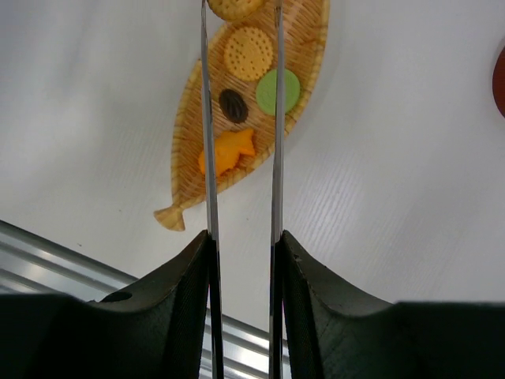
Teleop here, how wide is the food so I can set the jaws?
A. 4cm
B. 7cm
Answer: A.
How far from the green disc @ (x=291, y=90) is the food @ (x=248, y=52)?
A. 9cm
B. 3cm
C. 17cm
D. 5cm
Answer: D.
